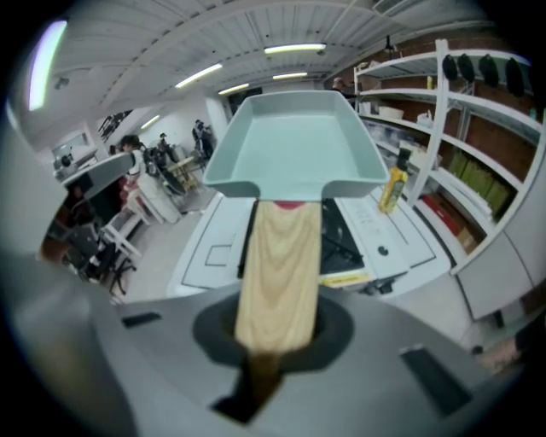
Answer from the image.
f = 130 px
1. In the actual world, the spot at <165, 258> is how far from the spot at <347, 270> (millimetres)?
2132
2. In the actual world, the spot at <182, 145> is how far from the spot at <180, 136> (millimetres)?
435
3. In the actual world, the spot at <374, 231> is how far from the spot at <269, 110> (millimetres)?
284
